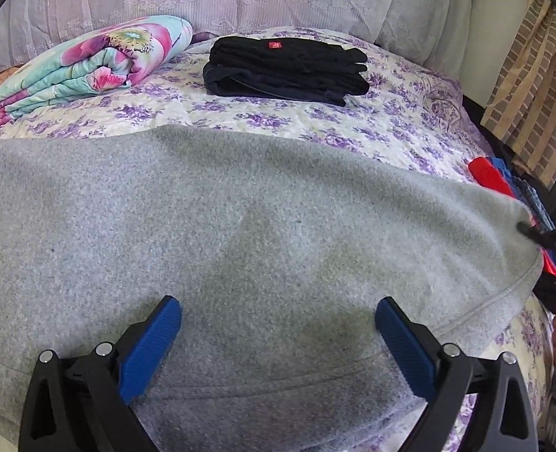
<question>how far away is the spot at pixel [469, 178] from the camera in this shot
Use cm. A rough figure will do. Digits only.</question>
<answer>34</answer>
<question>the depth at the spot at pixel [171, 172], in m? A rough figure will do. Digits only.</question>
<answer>0.15</answer>
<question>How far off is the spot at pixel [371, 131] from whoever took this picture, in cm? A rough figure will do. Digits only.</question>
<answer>33</answer>
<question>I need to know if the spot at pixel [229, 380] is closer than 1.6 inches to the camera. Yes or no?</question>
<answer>no</answer>
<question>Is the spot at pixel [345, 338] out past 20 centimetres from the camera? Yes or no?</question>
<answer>no</answer>
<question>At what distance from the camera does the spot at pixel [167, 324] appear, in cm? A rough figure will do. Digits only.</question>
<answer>8</answer>
